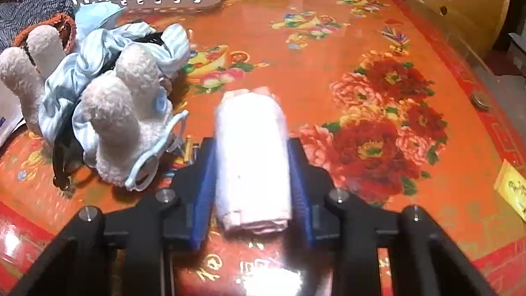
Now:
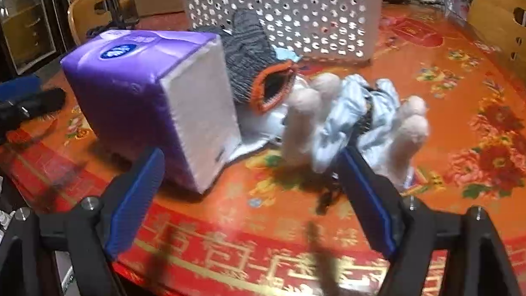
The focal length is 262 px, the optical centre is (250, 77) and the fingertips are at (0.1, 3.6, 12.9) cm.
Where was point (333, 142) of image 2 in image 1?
[58, 111]
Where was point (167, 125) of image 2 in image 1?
out of view
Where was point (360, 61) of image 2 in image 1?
[205, 8]
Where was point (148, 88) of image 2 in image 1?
out of view
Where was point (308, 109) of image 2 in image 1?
[7, 73]
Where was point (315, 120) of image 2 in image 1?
[30, 85]
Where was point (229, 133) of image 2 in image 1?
[6, 102]
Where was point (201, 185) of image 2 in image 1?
out of view
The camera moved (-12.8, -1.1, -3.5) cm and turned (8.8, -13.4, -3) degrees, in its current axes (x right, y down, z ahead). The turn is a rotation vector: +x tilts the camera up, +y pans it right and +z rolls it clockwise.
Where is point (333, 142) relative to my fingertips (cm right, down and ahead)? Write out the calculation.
Same point in image 1: (58, 111)
Lens distortion: too large to triangulate
Depth ≈ 15.8 cm
Right of the camera ≈ 5.3 cm
Down from the camera ≈ 4.2 cm
From the fingertips = (right, down, depth) − fingertips = (5.3, 4.2, 15.8) − (0.1, 3.6, 12.9) = (5.2, 0.6, 2.9) cm
Between the fingers? no
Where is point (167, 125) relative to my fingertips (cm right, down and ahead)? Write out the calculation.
Same point in image 1: out of view, so can't triangulate
Depth ≈ 13.5 cm
Right of the camera ≈ -4.5 cm
Down from the camera ≈ 2.6 cm
From the fingertips = (right, down, depth) − fingertips = (-4.5, 2.6, 13.5) − (0.1, 3.6, 12.9) = (-4.6, -1.0, 0.6) cm
Between the fingers? maybe
